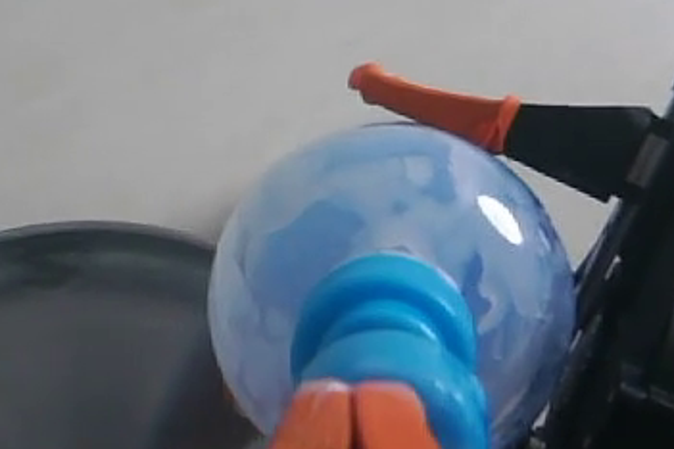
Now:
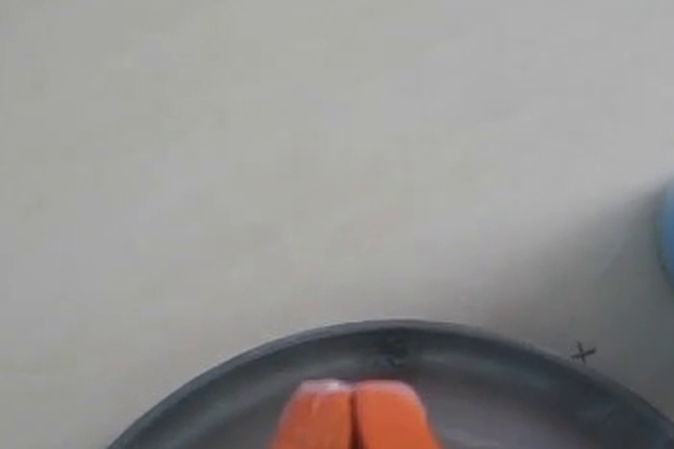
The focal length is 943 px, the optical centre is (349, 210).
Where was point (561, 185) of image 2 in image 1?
[239, 86]
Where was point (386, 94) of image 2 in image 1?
out of view
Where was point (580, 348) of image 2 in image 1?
hidden
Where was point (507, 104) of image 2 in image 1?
out of view
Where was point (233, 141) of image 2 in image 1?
out of view
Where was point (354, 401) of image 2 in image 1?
on the gripper
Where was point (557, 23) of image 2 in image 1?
out of view
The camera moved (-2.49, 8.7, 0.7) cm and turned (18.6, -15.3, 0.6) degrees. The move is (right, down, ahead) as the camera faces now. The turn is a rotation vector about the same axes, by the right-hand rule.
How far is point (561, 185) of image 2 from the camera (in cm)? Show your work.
In image 1: (239, 86)
Lens distortion: small
Corrected for the turn = (239, 86) rotated by (-18.6, 15.3, -0.6) degrees = (495, 397)
Parallax in y = 397 - 185 = 212 px
Pixels from centre = 397 - 210 = 187 px
Depth = (focal length · move down - pixels from centre · move ahead) / parallax = (943 · 8.7 - 187 · 0.7) / 212 = (8204.1 - 130.9) / 212 = 8073.2 / 212 = 38.1 cm
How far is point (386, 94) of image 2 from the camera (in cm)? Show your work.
In image 1: out of view, so can't triangulate
Estimated depth ≈ 40.6 cm
